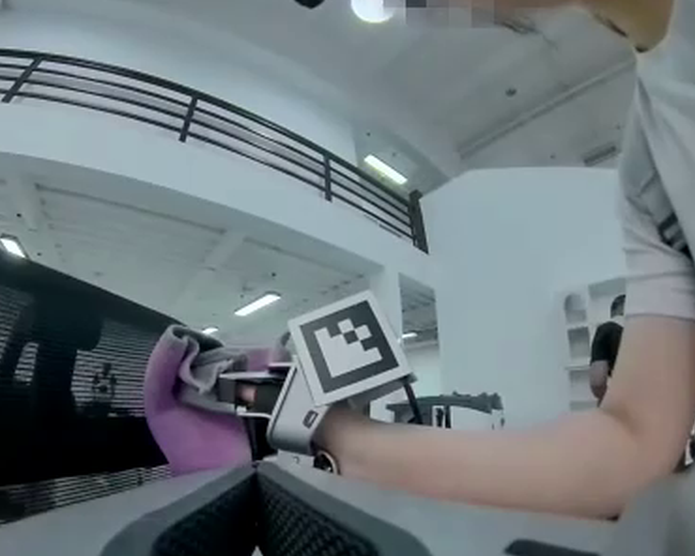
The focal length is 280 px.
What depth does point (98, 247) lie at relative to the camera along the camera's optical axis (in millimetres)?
2197

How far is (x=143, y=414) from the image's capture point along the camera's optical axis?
0.581ft

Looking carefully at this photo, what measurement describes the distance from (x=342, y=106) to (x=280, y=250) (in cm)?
205.2

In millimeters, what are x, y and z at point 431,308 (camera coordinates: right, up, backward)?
(1215, -422, -4225)

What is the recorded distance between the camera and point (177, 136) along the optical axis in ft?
6.029

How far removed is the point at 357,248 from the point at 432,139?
2.888 meters

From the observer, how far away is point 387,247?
2771 mm

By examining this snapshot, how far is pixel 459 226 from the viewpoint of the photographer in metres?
3.182

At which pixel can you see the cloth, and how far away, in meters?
[186, 414], 0.188 meters

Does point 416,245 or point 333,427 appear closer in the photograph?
point 333,427

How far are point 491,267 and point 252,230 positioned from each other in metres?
2.210

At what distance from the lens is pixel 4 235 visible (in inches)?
52.97

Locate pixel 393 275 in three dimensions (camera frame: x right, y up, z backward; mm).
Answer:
(424, 29, -2724)

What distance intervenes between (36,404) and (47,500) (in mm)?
76

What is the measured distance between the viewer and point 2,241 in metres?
1.332

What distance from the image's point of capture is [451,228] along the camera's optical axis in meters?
3.253

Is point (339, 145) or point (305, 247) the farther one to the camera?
point (339, 145)

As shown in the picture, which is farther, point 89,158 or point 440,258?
point 440,258
